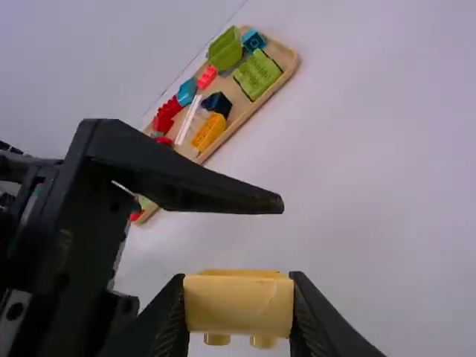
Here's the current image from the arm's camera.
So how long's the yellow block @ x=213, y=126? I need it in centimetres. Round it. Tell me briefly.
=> About 6cm, I think.
